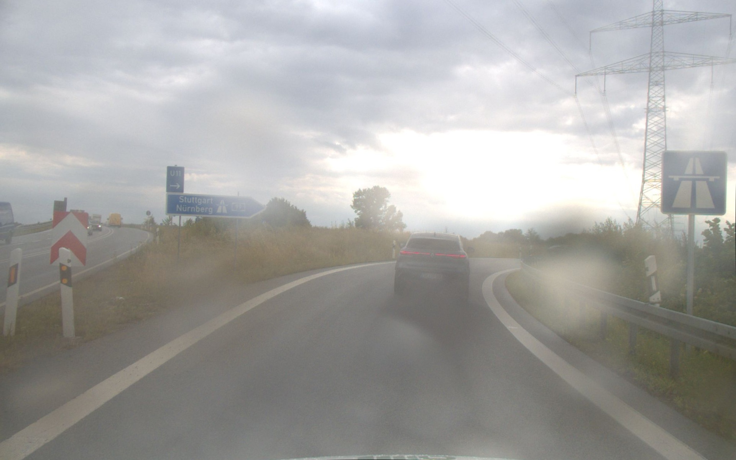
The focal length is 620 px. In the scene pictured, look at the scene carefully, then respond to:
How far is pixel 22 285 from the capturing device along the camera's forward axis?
818 centimetres

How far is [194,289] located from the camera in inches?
548

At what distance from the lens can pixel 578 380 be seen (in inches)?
264

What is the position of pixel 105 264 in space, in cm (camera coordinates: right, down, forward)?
(-396, 53, 911)

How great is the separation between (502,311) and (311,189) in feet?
38.5

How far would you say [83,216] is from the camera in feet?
29.2

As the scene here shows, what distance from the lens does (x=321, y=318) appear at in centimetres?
1020

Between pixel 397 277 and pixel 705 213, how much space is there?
6.64m

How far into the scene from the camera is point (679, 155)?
334 inches

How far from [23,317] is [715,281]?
36.0ft

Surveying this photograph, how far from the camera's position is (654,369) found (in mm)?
8037

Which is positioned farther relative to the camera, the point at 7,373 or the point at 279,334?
the point at 279,334

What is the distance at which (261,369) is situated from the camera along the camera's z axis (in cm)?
656

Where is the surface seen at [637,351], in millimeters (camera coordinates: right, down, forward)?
(3474, 1574, 8172)

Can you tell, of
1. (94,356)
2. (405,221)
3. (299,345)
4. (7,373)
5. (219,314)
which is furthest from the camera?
(405,221)

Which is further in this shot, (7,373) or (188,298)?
(188,298)

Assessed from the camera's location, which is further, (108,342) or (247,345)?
(108,342)

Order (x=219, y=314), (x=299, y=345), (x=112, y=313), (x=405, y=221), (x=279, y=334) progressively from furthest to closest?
(x=405, y=221) > (x=219, y=314) > (x=112, y=313) > (x=279, y=334) > (x=299, y=345)

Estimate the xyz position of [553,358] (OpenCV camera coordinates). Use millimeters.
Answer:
(2307, 1614, 7944)

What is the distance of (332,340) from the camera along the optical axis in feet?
27.2

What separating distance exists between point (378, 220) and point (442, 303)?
2.22 meters

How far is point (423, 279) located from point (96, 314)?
6909 mm

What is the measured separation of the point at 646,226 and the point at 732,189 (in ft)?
3.83
